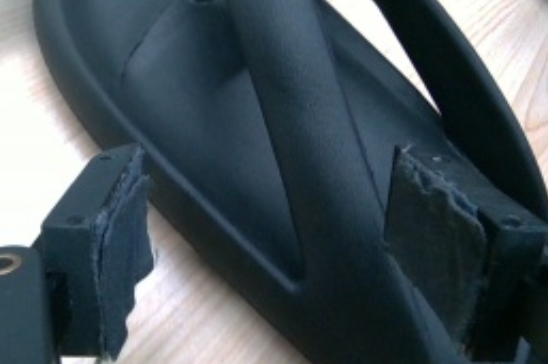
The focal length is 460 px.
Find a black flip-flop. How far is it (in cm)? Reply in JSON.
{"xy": [210, 64], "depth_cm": 17.3}
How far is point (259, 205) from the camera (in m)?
0.14
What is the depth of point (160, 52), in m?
0.17
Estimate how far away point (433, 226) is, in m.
0.09
